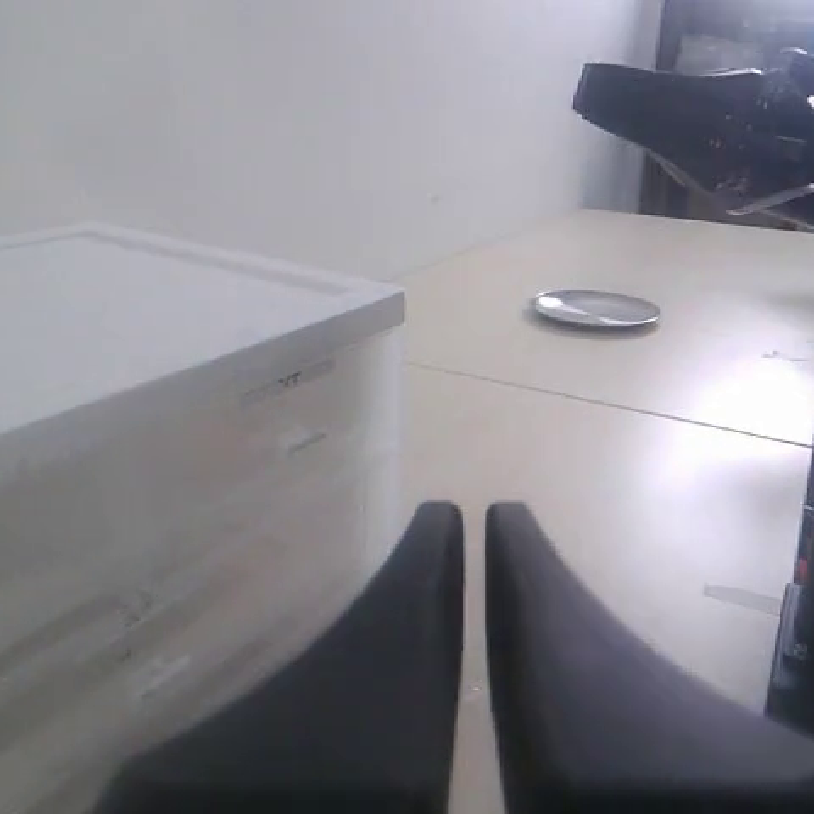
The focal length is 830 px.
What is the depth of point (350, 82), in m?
1.06
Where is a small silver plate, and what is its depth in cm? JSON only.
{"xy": [594, 306], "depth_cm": 121.8}
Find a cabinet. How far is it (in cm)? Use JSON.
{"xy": [126, 390], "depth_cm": 33.1}
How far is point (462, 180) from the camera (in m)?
1.39
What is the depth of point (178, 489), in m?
0.37
